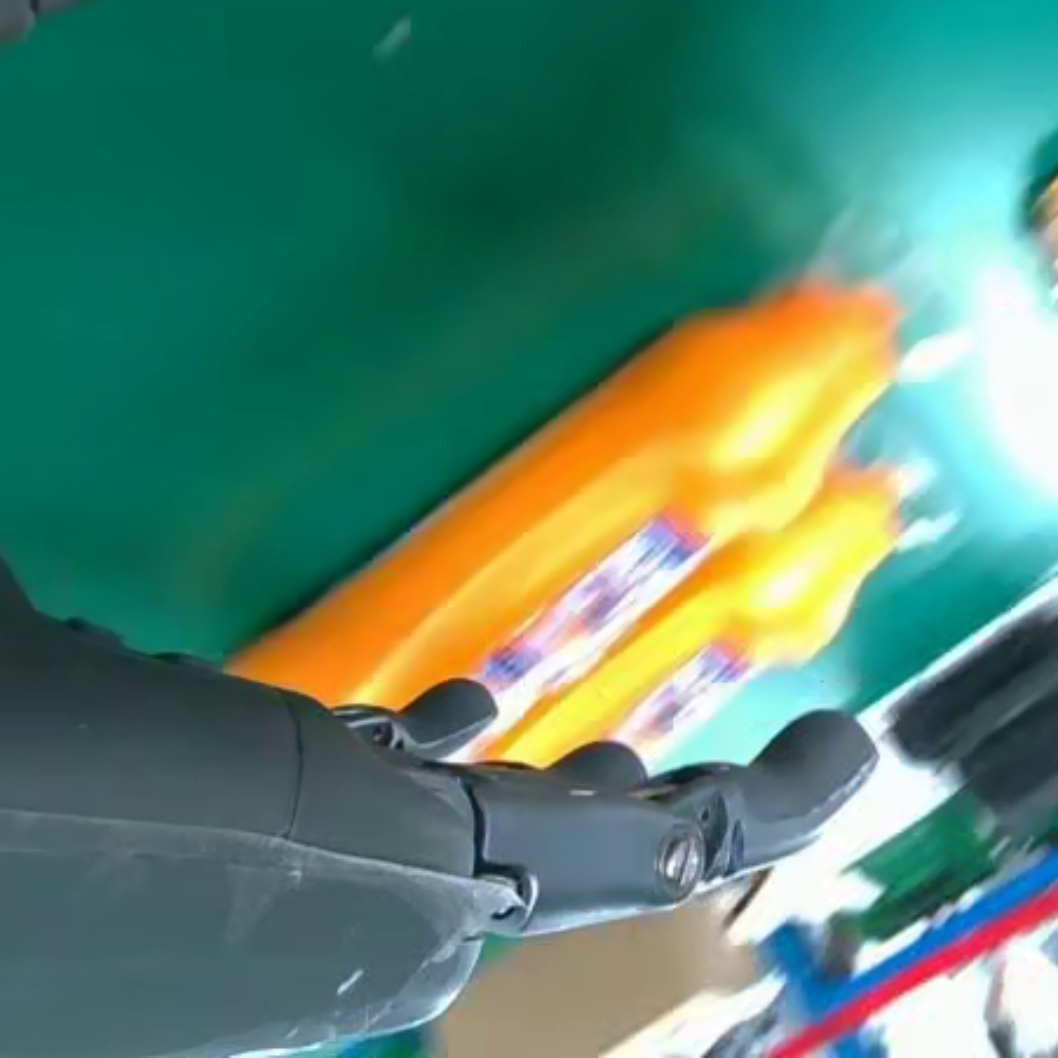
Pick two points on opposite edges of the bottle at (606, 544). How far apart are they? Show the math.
True size ≈ 6.9 cm
Edges: (530, 442), (651, 604)
Apparent size = √((651 - 530)² + (604 - 442)²) = 202 px
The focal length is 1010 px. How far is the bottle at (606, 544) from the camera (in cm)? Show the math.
Distance from the camera = focal length × true size / apparent size = 1010 × 6.9 / 202 = 34.5 cm
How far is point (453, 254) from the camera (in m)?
0.294
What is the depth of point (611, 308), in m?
0.339
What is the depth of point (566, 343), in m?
0.342
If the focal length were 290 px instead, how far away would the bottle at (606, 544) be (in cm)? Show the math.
Distance from the camera = focal length × true size / apparent size = 290 × 6.9 / 202 = 9.9 cm
